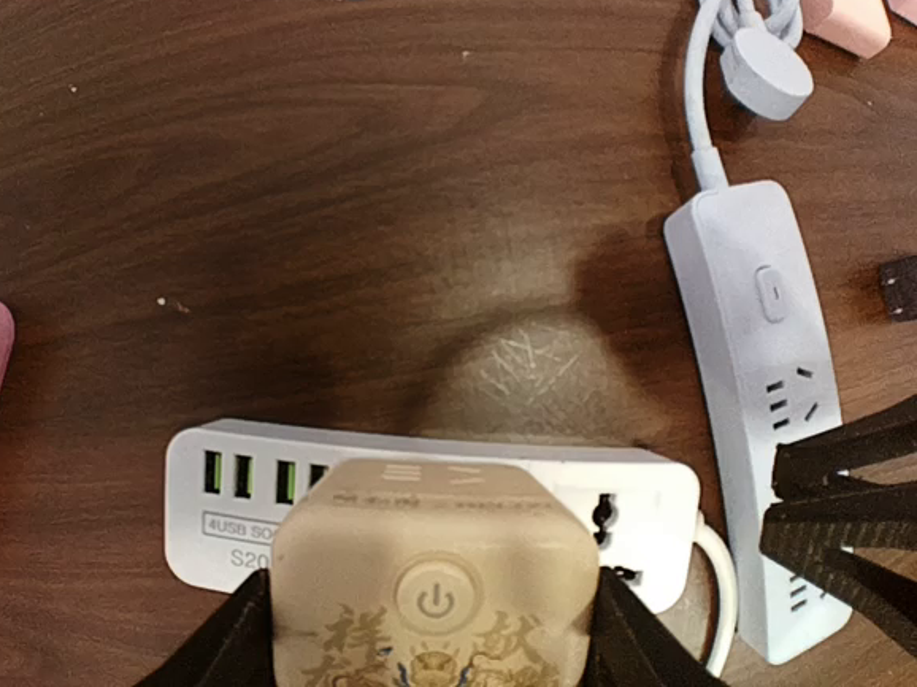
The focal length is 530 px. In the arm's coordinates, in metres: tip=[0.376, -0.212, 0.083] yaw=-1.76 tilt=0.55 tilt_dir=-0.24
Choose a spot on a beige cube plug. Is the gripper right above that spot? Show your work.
Beige cube plug: pixel (425, 575)
Spot straight below the gripper: (428, 597)
Offset right in the picture ≈ -0.001 m
Offset up in the picture ≈ 0.011 m
Picture right, in the arm's axes = (cos(yaw), sin(yaw)) = (cos(-1.76), sin(-1.76)) = (-0.188, -0.982)
Picture up, in the arm's axes = (-sin(yaw), cos(yaw)) = (0.982, -0.188)
Move = offset right × picture right + offset up × picture up = -0.001 × (-0.188, -0.982) + 0.011 × (0.982, -0.188) = (0.011, -0.001) m
New position = tip + move = (0.376, -0.212) + (0.011, -0.001) = (0.387, -0.213) m
Distance to move = √(0.011² + (-0.001)²) = 0.011 m
Lined up (within 0.02 m)? 0.011 < 0.02, so yes
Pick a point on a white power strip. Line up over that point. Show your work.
White power strip: pixel (735, 243)
Spot straight below the gripper: (428, 597)
Offset right in the picture ≈ 0.101 m
Offset up in the picture ≈ 0.086 m
Picture right, in the arm's axes = (cos(yaw), sin(yaw)) = (cos(-1.76), sin(-1.76)) = (-0.188, -0.982)
Picture up, in the arm's axes = (-sin(yaw), cos(yaw)) = (0.982, -0.188)
Move = offset right × picture right + offset up × picture up = 0.101 × (-0.188, -0.982) + 0.086 × (0.982, -0.188) = (0.065, -0.115) m
New position = tip + move = (0.376, -0.212) + (0.065, -0.115) = (0.441, -0.327) m
Distance to move = √(0.065² + (-0.115)²) = 0.132 m
Already lined up (within 0.02 m)? 0.132 ≥ 0.02, so no
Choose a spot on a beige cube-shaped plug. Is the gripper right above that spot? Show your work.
Beige cube-shaped plug: pixel (841, 3)
Spot straight below the gripper: (428, 597)
Offset right in the picture ≈ 0.195 m
Offset up in the picture ≈ 0.211 m
Picture right, in the arm's axes = (cos(yaw), sin(yaw)) = (cos(-1.76), sin(-1.76)) = (-0.188, -0.982)
Picture up, in the arm's axes = (-sin(yaw), cos(yaw)) = (0.982, -0.188)
Move = offset right × picture right + offset up × picture up = 0.195 × (-0.188, -0.982) + 0.211 × (0.982, -0.188) = (0.171, -0.231) m
New position = tip + move = (0.376, -0.212) + (0.171, -0.231) = (0.547, -0.443) m
Distance to move = √(0.171² + (-0.231)²) = 0.287 m
Lined up (within 0.02 m)? 0.287 ≥ 0.02, so no
